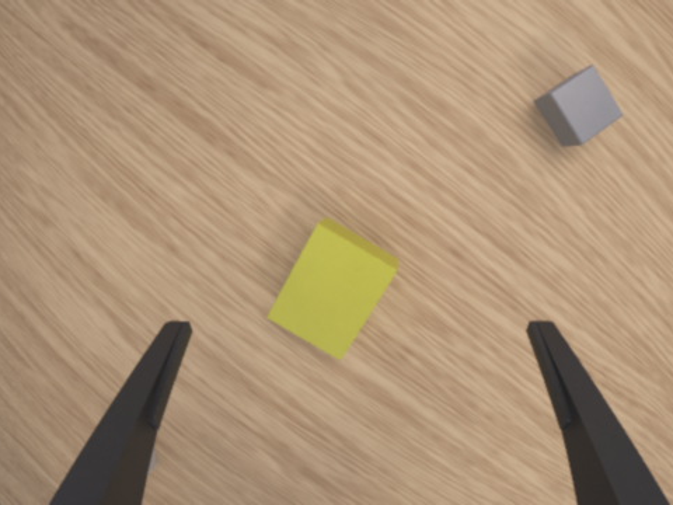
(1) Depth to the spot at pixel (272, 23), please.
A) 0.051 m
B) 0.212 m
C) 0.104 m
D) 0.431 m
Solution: B
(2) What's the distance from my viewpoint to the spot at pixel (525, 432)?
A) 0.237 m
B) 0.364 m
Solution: A
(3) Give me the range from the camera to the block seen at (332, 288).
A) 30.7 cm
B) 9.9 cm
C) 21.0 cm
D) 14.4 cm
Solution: C
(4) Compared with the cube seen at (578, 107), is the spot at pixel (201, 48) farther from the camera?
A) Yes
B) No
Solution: A
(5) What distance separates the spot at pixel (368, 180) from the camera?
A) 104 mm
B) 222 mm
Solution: B
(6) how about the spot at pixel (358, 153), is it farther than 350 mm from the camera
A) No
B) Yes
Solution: A
